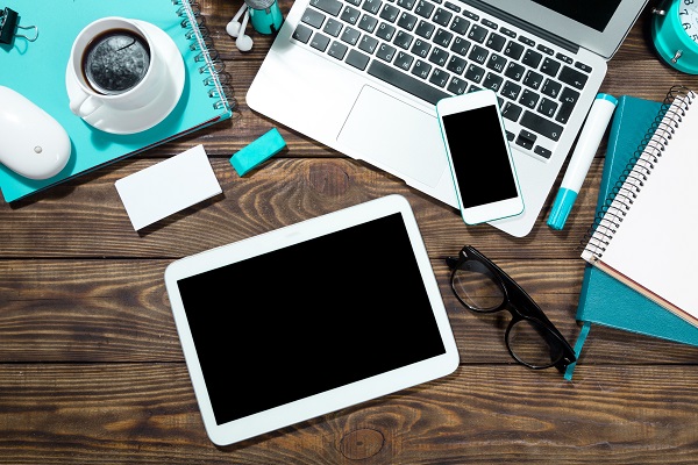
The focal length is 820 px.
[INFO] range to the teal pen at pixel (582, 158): 77.1 cm.
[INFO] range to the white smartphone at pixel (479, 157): 76.4 cm.
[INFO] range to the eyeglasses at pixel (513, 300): 76.9 cm.
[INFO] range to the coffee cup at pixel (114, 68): 72.8 cm.
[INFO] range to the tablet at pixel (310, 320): 74.6 cm.
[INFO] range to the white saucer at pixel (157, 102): 75.4 cm.
